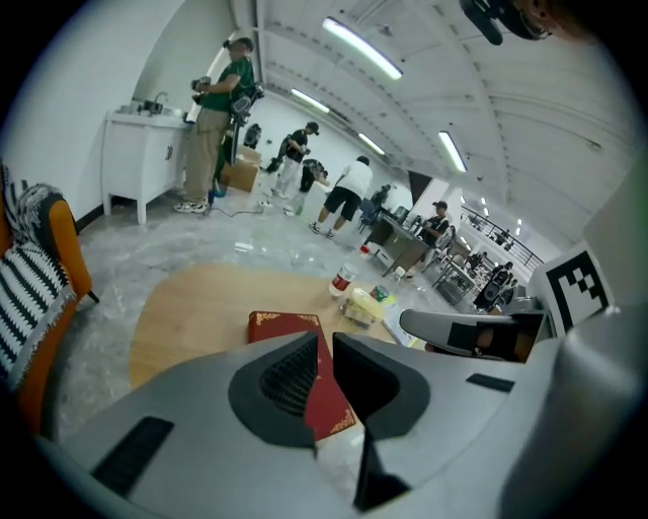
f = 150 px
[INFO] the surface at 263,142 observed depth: 3757 millimeters
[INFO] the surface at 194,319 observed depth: 270 millimeters
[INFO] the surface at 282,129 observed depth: 3693 millimeters
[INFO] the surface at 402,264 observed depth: 2296 millimeters
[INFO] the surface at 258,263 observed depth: 1206 millimeters
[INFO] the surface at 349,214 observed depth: 2363 millimeters
